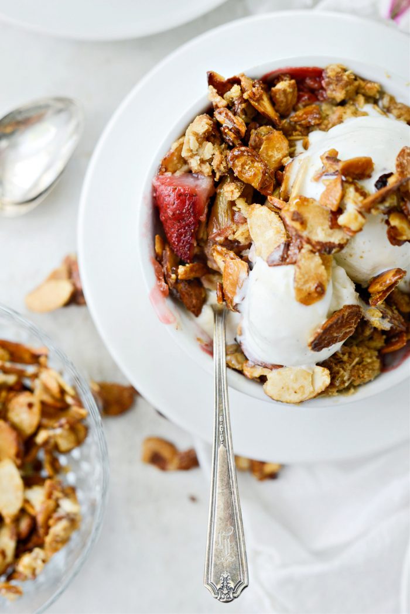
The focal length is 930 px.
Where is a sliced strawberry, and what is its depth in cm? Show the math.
Position in the image: (182, 208)
Edge pixels: (182, 259), (183, 174)
Span in pixels = sqrt((183 - 182)^2 + (259 - 174)^2) = 85 px
Actual span ≈ 2.9 cm
Distance from the camera = focal length * actual span / span in pixels = 930 * 2.9 / 85 = 31.7 cm
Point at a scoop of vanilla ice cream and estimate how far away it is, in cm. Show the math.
Position in the image: (286, 315)
Edge pixels: (238, 339), (352, 284)
Span in pixels = sqrt((352 - 238)^2 + (339 - 284)^2) = 127 px
Actual span ≈ 4.1 cm
Distance from the camera = focal length * actual span / span in pixels = 930 * 4.1 / 127 = 30.0 cm
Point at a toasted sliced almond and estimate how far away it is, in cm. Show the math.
Position in the image: (313, 225)
Edge pixels: (287, 203), (341, 249)
Span in pixels = sqrt((341 - 287)^2 + (249 - 203)^2) = 71 px
Actual span ≈ 2.2 cm
Distance from the camera = focal length * actual span / span in pixels = 930 * 2.2 / 71 = 28.8 cm
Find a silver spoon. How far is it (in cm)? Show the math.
Position in the image: (224, 489)
Edge pixels: (219, 305), (226, 600)
Span in pixels = sqrt((226 - 219)^2 + (600 - 305)^2) = 295 px
Actual span ≈ 10.1 cm
Distance from the camera = focal length * actual span / span in pixels = 930 * 10.1 / 295 = 31.8 cm
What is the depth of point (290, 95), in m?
0.320
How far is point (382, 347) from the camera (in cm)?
33.0
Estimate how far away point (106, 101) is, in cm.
40.4
